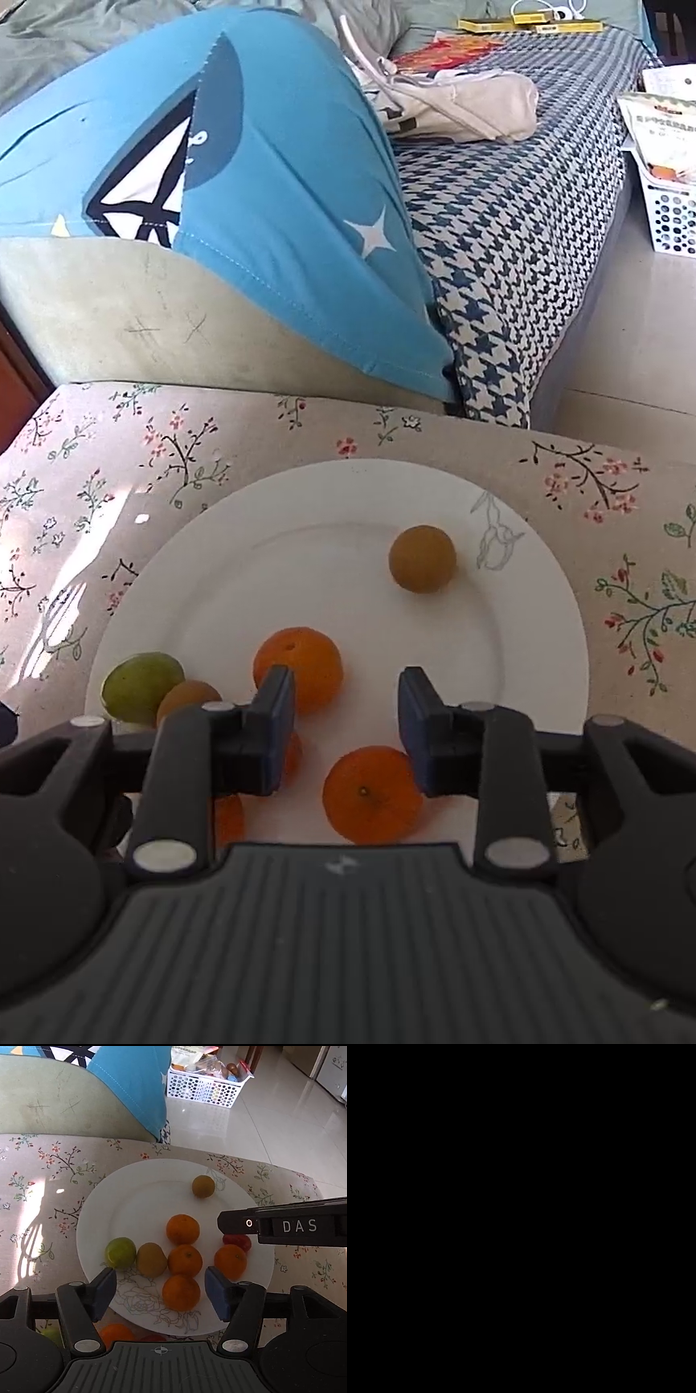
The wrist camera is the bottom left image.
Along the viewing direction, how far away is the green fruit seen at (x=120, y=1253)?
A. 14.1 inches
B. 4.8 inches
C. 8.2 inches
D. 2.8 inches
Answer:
C.
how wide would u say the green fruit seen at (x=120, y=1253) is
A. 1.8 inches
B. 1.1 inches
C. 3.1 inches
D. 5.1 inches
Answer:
B.
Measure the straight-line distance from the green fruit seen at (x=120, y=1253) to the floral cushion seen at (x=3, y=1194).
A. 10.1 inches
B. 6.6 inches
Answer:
B.
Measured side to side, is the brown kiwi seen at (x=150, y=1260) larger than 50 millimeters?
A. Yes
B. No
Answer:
B.
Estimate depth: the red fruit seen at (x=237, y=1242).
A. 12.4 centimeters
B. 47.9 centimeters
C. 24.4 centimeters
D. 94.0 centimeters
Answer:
C.
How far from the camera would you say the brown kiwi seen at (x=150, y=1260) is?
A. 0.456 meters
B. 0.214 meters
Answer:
B.
